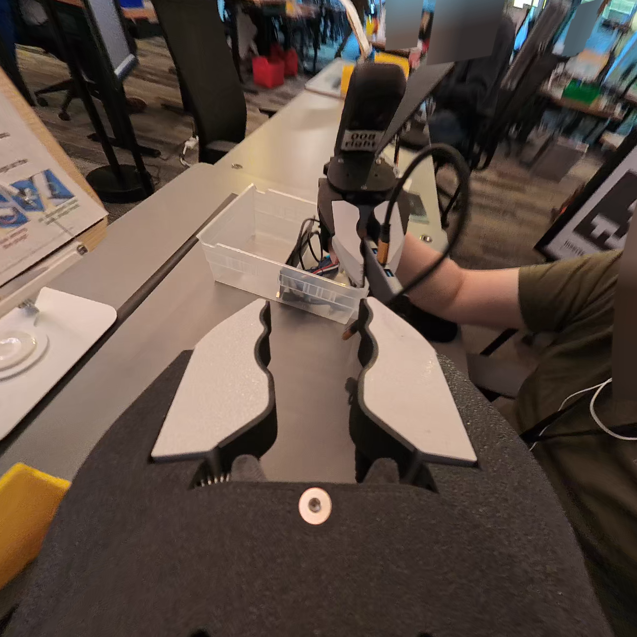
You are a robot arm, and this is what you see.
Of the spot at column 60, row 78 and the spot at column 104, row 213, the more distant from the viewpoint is the spot at column 60, row 78.
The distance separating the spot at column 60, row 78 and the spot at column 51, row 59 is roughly 63 cm.
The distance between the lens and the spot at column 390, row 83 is 21 cm.
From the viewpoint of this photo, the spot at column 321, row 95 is 158 cm away.
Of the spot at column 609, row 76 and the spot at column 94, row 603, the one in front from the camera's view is the spot at column 94, row 603.
